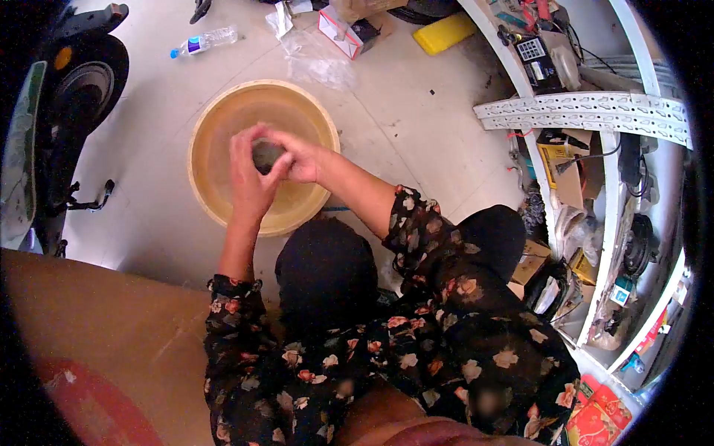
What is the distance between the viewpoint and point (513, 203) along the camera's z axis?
2.763 feet

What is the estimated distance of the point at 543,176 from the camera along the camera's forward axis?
58.0 cm

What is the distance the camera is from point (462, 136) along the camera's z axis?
28.34 inches

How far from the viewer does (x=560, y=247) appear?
701 mm

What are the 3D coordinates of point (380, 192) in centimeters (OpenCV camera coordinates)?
(4.5, -3.4, 33.8)

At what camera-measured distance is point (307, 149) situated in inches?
13.43

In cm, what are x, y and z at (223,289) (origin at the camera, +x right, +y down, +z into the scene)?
(-20.0, 11.6, 31.0)

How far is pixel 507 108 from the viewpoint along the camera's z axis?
547 mm

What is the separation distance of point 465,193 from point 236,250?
775 millimetres

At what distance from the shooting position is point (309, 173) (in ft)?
1.185

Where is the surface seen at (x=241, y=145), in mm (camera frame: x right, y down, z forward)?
(-157, -102, 295)

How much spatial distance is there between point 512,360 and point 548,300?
3.030 ft

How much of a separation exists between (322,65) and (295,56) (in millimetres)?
87

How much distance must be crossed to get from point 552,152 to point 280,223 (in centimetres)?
83.7

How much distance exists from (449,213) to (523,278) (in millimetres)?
439

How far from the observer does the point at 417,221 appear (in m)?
0.305

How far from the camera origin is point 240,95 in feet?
1.406
